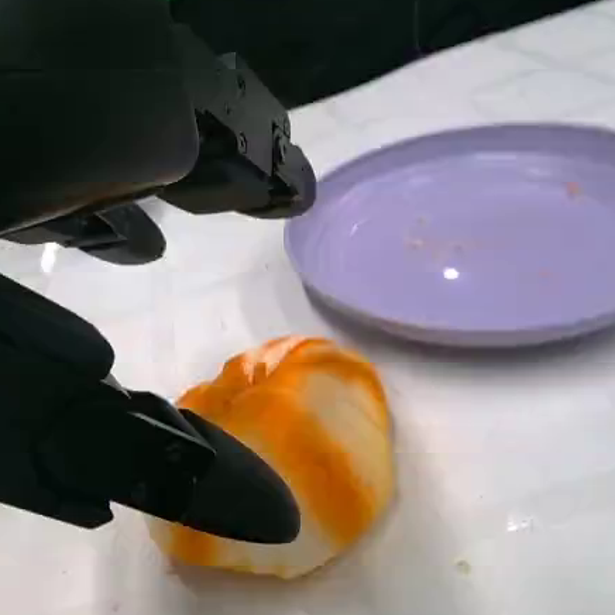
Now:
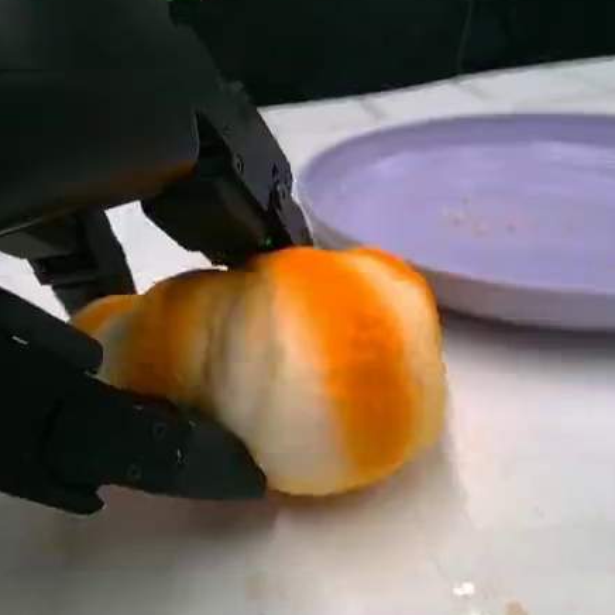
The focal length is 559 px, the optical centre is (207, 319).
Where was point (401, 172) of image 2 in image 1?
[368, 204]
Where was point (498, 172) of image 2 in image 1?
[448, 192]
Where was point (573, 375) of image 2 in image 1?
[513, 384]
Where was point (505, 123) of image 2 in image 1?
[449, 143]
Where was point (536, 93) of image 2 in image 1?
[481, 75]
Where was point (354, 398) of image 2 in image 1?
[350, 465]
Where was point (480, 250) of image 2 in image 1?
[438, 277]
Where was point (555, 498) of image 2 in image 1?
[500, 489]
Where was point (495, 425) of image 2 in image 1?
[458, 436]
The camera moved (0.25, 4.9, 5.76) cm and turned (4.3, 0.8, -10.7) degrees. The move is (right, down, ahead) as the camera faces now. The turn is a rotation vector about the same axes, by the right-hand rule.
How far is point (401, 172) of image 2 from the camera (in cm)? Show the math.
Match in image 1: (368, 204)
Lens distortion: small
Without the rotation = (368, 204) rotated by (-4.3, -0.8, 10.7) degrees = (372, 278)
Parallax in y = 278 - 172 = 106 px
Pixels from centre = 278 - 319 = -41 px
Depth = (focal length * move down - pixels from centre * move ahead) / parallax = (559 * 4.9 - (-41) * 5.76) / 106 = (2739.1 - (-236.16)) / 106 = 2975.26 / 106 = 28.1 cm
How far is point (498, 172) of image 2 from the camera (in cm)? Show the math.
Match in image 1: (448, 192)
Lens distortion: small
Without the rotation = (448, 192) rotated by (-4.3, -0.8, 10.7) degrees = (451, 281)
Parallax in y = 281 - 172 = 109 px
Pixels from centre = 281 - 319 = -38 px
Depth = (focal length * move down - pixels from centre * move ahead) / parallax = (559 * 4.9 - (-38) * 5.76) / 109 = (2739.1 - (-218.88)) / 109 = 2957.98 / 109 = 27.1 cm
